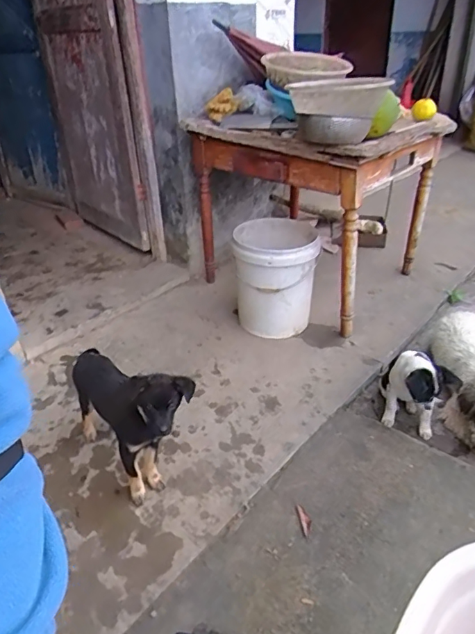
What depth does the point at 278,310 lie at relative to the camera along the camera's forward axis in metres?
1.759

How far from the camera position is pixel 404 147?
167.4 centimetres

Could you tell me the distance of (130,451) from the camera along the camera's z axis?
1150 mm

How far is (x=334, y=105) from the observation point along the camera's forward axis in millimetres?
1356

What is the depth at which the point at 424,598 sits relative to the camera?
0.366m

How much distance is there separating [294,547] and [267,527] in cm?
8.1

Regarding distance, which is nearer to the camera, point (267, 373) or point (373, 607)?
point (373, 607)

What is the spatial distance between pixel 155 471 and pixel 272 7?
2.011 meters

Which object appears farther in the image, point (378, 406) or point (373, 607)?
point (378, 406)

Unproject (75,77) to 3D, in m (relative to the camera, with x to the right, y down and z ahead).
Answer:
(-0.779, -1.149, 2.311)

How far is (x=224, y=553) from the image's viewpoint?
112.6 centimetres

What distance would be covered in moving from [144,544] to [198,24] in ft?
6.107

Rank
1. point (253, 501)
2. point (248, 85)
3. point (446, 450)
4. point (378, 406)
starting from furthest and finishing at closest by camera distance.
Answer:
point (248, 85), point (378, 406), point (446, 450), point (253, 501)

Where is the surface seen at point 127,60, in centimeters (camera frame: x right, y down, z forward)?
(-44.6, -103.6, 194.8)

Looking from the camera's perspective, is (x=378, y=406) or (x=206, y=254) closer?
(x=378, y=406)

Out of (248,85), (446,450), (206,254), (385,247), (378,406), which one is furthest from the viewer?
(385,247)

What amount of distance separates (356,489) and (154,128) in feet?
5.282

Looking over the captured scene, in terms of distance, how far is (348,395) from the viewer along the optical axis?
5.163 ft

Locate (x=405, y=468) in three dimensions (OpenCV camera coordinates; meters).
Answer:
(0.457, 0.412, 1.306)

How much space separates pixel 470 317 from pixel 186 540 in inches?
50.13

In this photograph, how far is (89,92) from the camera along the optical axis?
7.380 ft

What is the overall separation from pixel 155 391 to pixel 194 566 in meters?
0.428

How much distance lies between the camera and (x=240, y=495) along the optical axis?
4.102 ft
